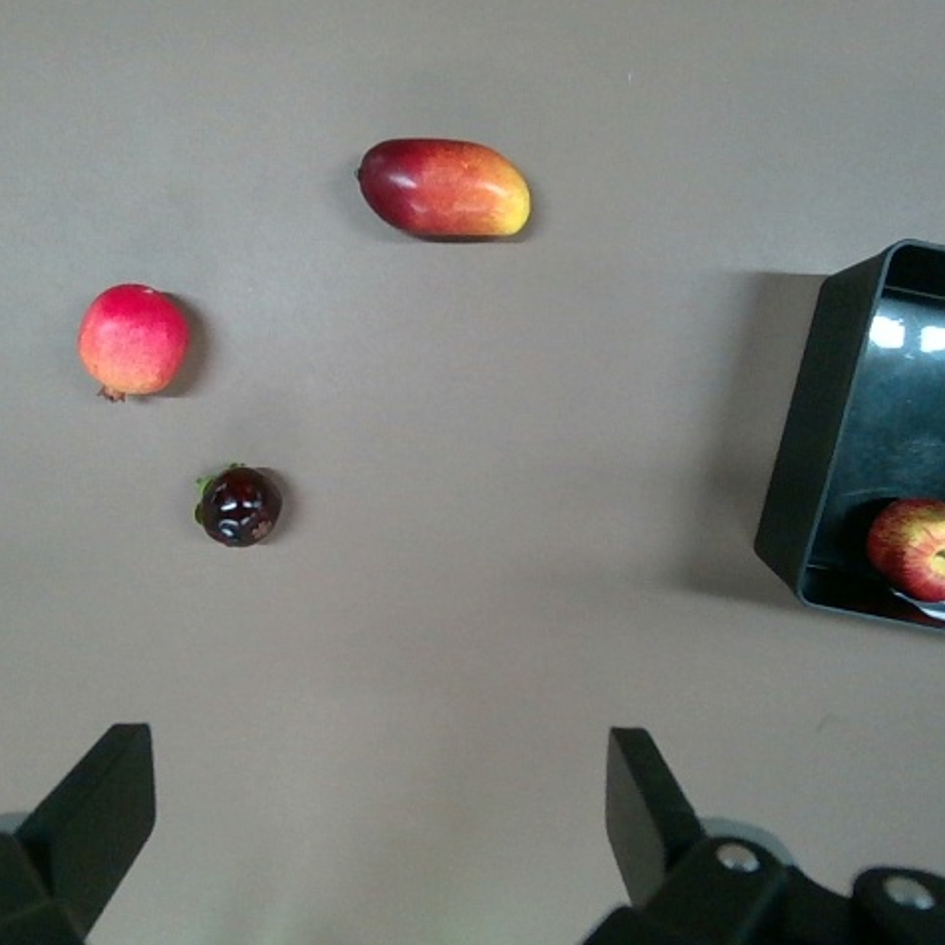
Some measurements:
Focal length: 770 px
Horizontal move in the image needed to bring the red-yellow fruit at pixel 432,188 to the apple at pixel 928,546: right.
If the box at pixel 928,378 were picked up and set down at the red-yellow fruit at pixel 432,188, it would have traveled across the image to the left.
The way the red-yellow fruit at pixel 432,188 must go, vertically in the frame, to land at the box at pixel 928,378 is down.
the on-screen vertical direction for getting the apple at pixel 928,546 to the box at pixel 928,378 is up
